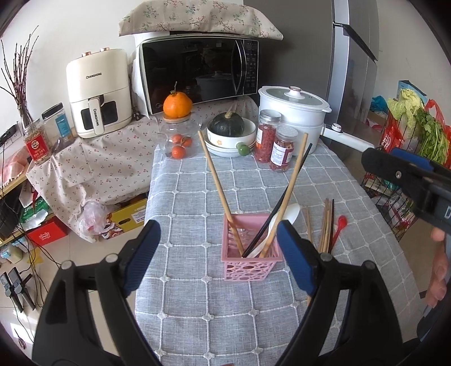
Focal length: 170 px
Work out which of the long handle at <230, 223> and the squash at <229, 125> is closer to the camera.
That would be the long handle.
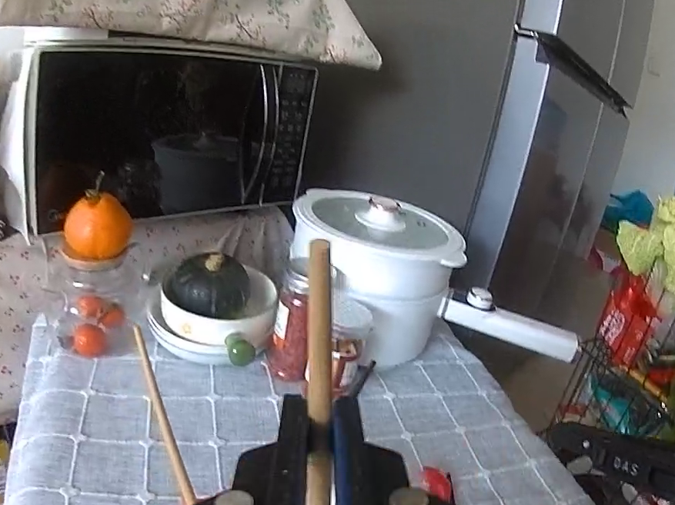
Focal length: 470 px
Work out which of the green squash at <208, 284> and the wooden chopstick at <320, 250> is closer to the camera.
That would be the wooden chopstick.
